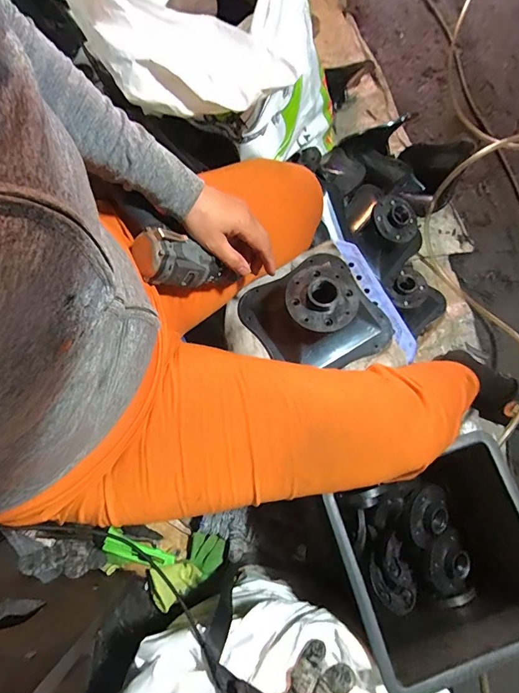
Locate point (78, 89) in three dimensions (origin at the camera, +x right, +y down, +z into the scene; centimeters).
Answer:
(-17.7, -24.9, 38.5)

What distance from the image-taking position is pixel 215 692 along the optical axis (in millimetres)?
472

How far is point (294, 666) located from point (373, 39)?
153.2 centimetres

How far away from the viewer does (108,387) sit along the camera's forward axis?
33.6cm

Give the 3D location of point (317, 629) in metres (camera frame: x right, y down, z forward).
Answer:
(0.075, 0.368, 0.473)

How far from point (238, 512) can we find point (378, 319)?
0.437 m

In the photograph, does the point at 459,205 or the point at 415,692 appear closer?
the point at 415,692

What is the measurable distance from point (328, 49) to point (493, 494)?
137.8cm

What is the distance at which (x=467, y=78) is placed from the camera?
3.747 ft

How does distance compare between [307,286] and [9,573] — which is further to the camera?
[9,573]

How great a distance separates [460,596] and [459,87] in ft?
4.280

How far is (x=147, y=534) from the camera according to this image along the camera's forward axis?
0.688m

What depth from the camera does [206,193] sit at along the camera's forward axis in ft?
1.460

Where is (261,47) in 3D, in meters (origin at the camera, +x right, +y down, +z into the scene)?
(0.003, -0.405, 0.541)

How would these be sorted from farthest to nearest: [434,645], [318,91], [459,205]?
[459,205] → [318,91] → [434,645]

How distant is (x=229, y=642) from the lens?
18.85 inches

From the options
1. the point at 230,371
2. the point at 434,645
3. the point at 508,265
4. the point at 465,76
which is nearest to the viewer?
the point at 230,371

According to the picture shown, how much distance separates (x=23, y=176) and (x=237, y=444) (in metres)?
0.291

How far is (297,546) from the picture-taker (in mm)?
691

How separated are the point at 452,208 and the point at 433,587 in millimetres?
840

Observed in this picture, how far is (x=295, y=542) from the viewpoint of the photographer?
0.694 meters

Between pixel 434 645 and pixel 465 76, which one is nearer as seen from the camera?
pixel 434 645

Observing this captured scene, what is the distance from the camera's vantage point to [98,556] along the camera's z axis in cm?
65.7
